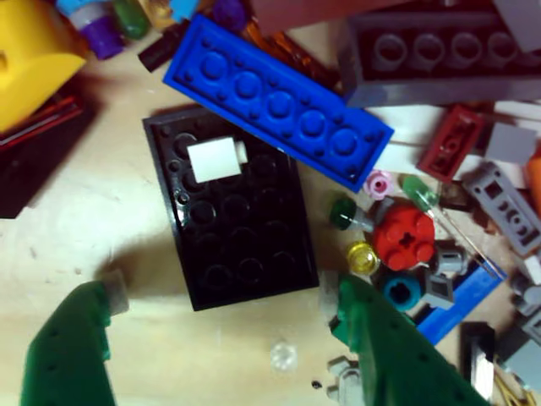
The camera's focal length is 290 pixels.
i need the depth for the flat black Lego plate
If it isn't there, say 'absent'.

About 0.100 m

What depth would a depth sensor at the camera report for point (34,320)?

About 0.109 m

What's the z-distance of point (224,172) from the camera?

About 0.094 m

Which one is less deep in the scene, point (4,342) or the blue plate near (279,102)? If it isn't there, say 'absent'.

The blue plate near (279,102)

